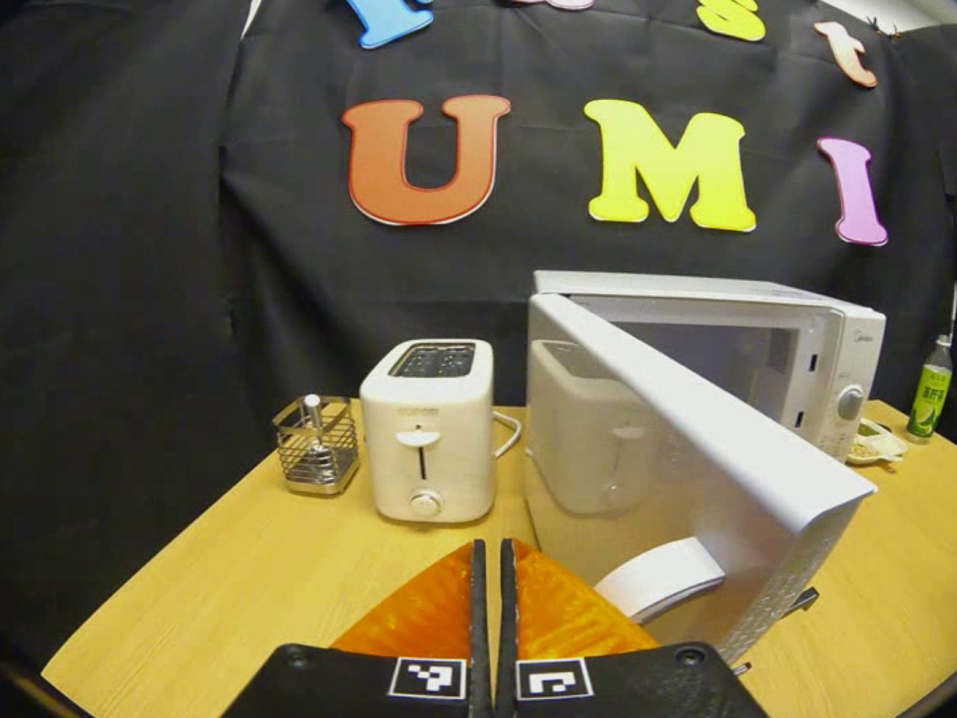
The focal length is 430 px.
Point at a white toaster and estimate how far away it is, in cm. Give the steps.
Pixel: (429, 383)
Edge pixels: (364, 433), (491, 429)
Apparent size = sqrt((491 - 364)^2 + (433 - 429)^2) = 127 px
True size: about 11.3 cm
Depth = focal length * true size / apparent size = 430 * 11.3 / 127 = 38.3 cm
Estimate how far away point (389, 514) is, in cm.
39.0
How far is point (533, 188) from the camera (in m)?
0.694
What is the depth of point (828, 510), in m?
0.076
